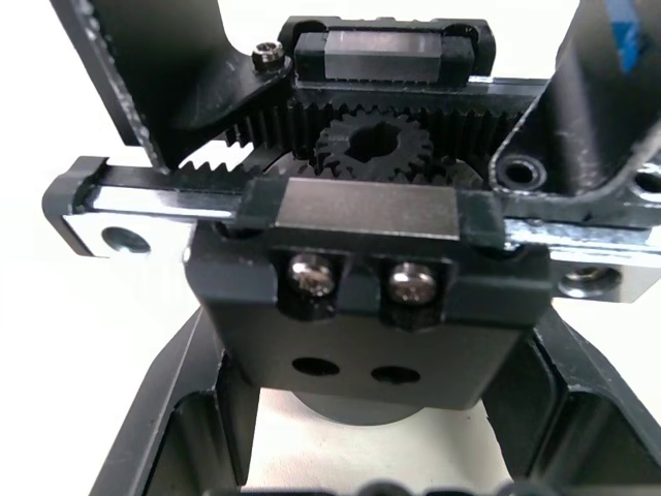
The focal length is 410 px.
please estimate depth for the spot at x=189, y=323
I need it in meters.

approx. 0.071 m

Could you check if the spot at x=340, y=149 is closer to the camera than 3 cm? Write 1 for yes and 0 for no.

0

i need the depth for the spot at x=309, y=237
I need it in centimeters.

approx. 5.2 cm

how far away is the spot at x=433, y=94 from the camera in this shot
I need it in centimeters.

approx. 7.0 cm

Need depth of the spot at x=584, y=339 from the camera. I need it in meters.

approx. 0.067 m

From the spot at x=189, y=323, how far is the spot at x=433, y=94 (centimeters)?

approx. 5.8 cm

